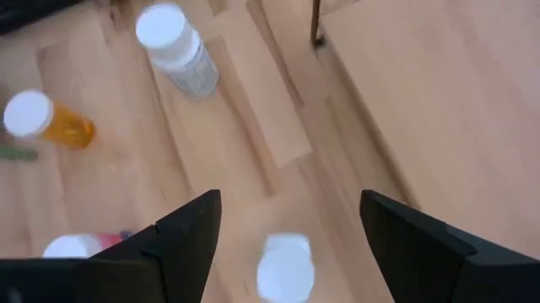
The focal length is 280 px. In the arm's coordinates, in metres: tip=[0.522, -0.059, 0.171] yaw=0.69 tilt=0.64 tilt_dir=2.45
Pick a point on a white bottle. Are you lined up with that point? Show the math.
White bottle: pixel (167, 36)
Spot straight below the gripper: (301, 216)
Error right in the image ≈ -0.105 m
Error up in the image ≈ 0.142 m
Image right, in the arm's axes = (cos(yaw), sin(yaw)) = (cos(0.69), sin(0.69)) = (0.771, 0.637)
Image up, in the arm's axes = (-sin(yaw), cos(yaw)) = (-0.637, 0.771)
Move = error right × image right + error up × image up = -0.105 × (0.771, 0.637) + 0.142 × (-0.637, 0.771) = (-0.171, 0.043) m
Goal = tip + move = (0.522, -0.059) + (-0.171, 0.043) = (0.351, -0.016) m
Distance to move = √((-0.171)² + 0.043²) = 0.176 m
Lined up (within 0.02 m)? 0.176 ≥ 0.02, so no
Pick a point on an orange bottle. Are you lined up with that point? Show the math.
Orange bottle: pixel (36, 117)
Spot straight below the gripper: (301, 216)
Error right in the image ≈ -0.245 m
Error up in the image ≈ 0.088 m
Image right, in the arm's axes = (cos(yaw), sin(yaw)) = (cos(0.69), sin(0.69)) = (0.771, 0.637)
Image up, in the arm's axes = (-sin(yaw), cos(yaw)) = (-0.637, 0.771)
Move = error right × image right + error up × image up = -0.245 × (0.771, 0.637) + 0.088 × (-0.637, 0.771) = (-0.245, -0.088) m
Goal = tip + move = (0.522, -0.059) + (-0.245, -0.088) = (0.277, -0.147) m
Distance to move = √((-0.245)² + (-0.088)²) = 0.260 m
Lined up (within 0.02 m)? 0.260 ≥ 0.02, so no
